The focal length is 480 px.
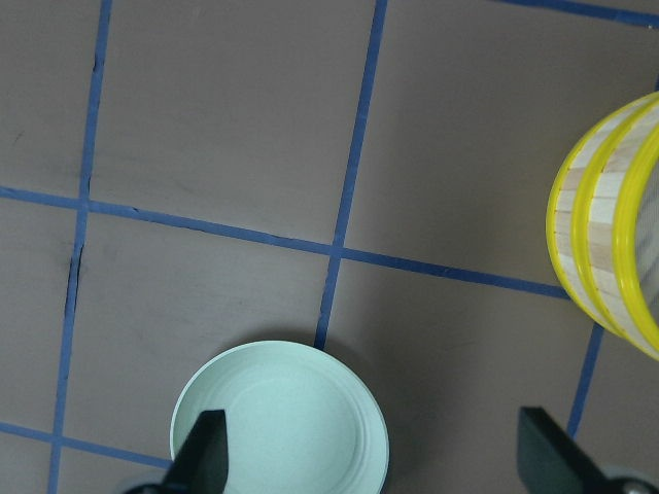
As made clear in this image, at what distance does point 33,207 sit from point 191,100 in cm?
18.3

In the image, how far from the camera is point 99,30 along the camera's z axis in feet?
1.404

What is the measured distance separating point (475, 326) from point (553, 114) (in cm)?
19.6

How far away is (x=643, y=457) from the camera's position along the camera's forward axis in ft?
1.420

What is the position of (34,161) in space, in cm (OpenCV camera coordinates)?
(-28.1, -8.0, 44.5)

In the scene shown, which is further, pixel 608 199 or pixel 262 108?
pixel 262 108

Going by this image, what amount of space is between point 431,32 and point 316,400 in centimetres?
34.6

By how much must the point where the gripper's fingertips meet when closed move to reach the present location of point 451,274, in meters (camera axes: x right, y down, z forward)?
(0.093, -0.033, 0.266)

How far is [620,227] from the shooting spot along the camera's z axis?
0.972ft

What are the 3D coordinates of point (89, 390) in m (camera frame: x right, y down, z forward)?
(-0.240, 0.142, 0.465)

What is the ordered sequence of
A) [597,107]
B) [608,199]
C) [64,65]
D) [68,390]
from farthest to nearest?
[68,390] → [64,65] → [597,107] → [608,199]

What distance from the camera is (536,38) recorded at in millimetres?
400

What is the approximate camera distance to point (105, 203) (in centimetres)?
44.4

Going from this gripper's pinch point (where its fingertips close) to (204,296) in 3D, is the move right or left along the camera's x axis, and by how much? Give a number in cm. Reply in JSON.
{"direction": "left", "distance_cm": 13.3}

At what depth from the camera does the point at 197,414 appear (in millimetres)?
451

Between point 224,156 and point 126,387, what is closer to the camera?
point 224,156

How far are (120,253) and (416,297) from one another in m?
0.278

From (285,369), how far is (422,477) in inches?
6.50

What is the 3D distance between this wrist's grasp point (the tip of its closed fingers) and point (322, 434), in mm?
315

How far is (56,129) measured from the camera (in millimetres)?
440

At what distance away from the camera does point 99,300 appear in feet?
1.490

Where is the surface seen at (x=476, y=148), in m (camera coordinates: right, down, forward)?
(0.123, -0.085, 0.414)

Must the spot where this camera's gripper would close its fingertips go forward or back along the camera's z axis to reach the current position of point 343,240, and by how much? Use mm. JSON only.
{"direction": "forward", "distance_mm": 271}

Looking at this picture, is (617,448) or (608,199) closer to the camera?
(608,199)

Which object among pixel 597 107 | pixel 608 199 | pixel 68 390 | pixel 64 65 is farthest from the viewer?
pixel 68 390

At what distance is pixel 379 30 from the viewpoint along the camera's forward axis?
410 millimetres

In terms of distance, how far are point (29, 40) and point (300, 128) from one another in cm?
26.3
